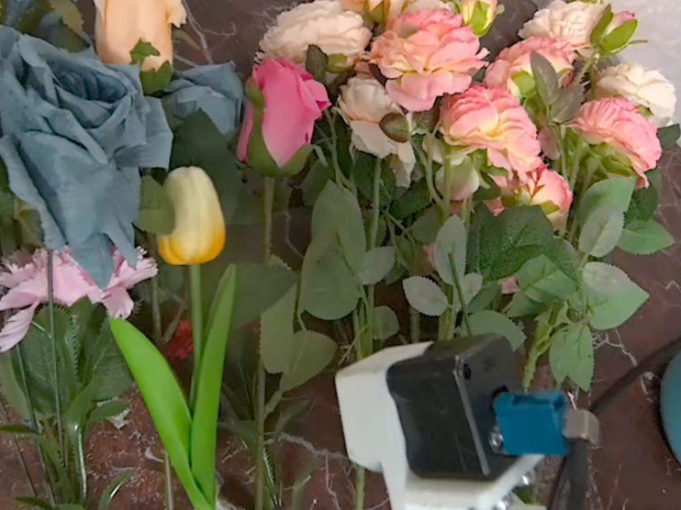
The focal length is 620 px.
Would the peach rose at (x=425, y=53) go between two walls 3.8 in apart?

Yes.

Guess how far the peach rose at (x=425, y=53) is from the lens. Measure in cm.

36.5 cm.

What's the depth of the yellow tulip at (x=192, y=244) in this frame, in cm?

29.5 cm.

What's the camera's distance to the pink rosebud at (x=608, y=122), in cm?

43.6 cm.

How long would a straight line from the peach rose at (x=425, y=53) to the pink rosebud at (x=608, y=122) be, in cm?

16.7 cm.

